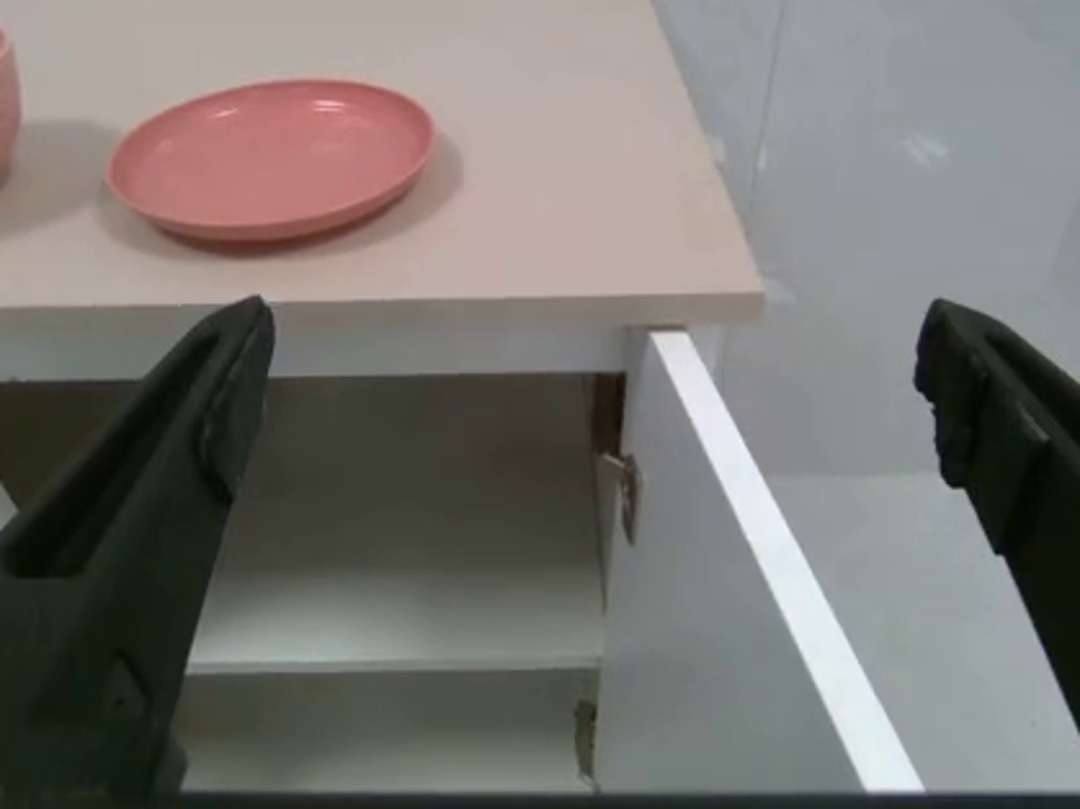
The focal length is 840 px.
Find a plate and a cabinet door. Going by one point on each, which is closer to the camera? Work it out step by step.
Plate: pixel (271, 155), depth ≈ 47.5 cm
Cabinet door: pixel (756, 591), depth ≈ 28.9 cm
Compare the depths: 28.9 < 47.5
Closer to the camera: cabinet door
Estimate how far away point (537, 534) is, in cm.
70.2
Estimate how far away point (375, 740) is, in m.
0.853
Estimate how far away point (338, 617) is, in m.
0.650
